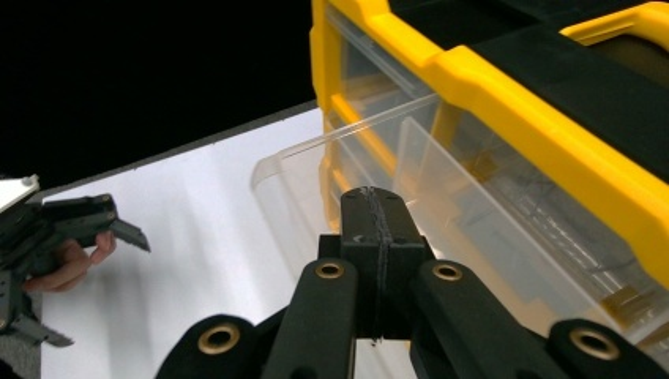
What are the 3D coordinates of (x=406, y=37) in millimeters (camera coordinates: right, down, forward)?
(38, -80, 179)

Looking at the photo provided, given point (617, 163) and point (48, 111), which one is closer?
point (617, 163)

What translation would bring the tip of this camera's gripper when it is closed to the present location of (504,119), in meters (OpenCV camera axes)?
(0.059, -0.035, 0.025)

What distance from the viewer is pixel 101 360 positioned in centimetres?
36.4

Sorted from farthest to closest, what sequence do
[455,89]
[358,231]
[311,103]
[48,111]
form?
[311,103] → [48,111] → [455,89] → [358,231]

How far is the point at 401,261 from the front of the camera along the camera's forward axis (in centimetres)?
8.2

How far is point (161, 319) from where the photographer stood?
0.39 metres

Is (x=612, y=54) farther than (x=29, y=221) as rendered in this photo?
No

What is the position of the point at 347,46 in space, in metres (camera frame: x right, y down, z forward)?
(0.011, -0.110, 0.264)

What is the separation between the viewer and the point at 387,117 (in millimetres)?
163

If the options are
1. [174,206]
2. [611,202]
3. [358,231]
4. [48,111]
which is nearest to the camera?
[358,231]

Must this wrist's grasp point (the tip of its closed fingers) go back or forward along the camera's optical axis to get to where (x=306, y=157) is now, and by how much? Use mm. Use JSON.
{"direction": "forward", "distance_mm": 44}

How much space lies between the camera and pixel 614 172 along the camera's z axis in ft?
0.36

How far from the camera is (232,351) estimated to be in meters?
0.06

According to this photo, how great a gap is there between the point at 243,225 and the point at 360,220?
0.40 m

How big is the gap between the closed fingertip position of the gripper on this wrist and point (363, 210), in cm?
0.8

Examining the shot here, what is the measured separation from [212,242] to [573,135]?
42.4cm

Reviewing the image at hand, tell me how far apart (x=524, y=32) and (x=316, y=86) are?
0.18m

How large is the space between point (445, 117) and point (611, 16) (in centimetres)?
10.5

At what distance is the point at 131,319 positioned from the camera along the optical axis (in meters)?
0.39

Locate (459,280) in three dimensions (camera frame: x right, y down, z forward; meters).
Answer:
(0.026, 0.019, 0.072)

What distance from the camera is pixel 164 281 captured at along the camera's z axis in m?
0.42

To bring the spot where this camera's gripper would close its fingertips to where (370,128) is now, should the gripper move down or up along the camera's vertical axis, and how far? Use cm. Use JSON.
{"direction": "up", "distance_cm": 3.5}

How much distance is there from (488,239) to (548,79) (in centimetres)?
7.0

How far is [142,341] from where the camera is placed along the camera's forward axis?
0.38 meters

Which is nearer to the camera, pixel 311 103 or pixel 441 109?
pixel 441 109

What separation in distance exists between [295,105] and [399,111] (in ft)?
3.63
